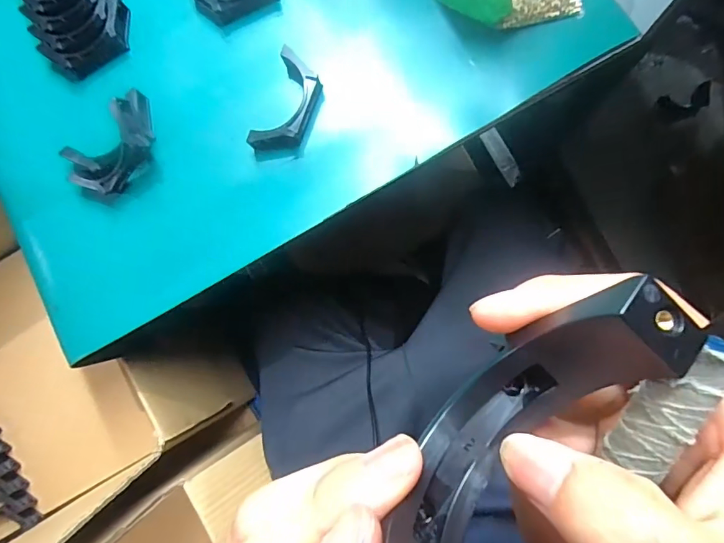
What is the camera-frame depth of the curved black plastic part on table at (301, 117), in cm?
40.7
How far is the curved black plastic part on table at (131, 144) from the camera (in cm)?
41.5
